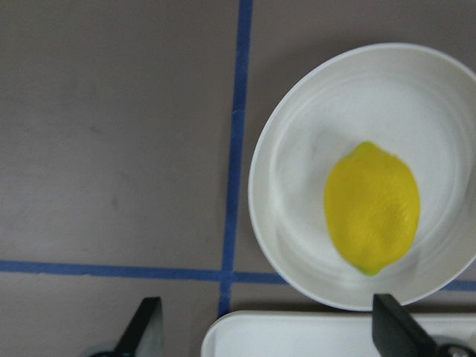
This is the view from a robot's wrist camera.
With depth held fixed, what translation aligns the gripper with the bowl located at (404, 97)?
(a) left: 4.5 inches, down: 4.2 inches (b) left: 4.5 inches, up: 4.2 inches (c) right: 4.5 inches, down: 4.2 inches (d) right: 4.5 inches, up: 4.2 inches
(d) right: 4.5 inches, up: 4.2 inches
